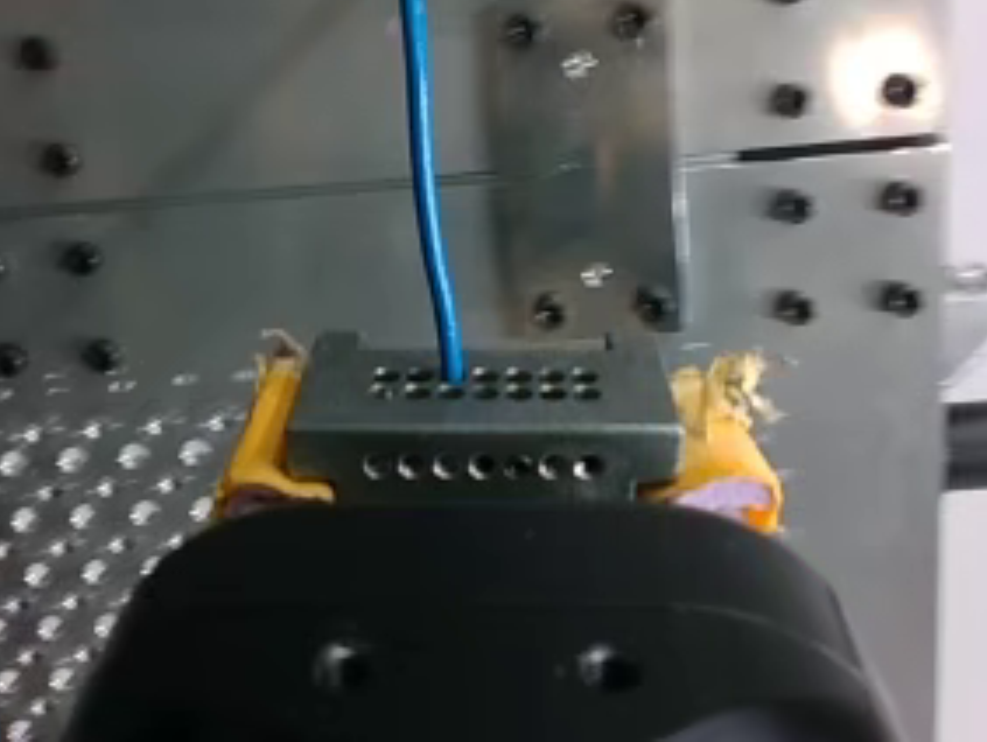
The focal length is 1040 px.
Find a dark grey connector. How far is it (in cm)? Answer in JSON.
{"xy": [477, 446], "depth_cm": 11.4}
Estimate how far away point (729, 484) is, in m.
0.116
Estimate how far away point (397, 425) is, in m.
0.114
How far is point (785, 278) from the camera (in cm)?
31.2
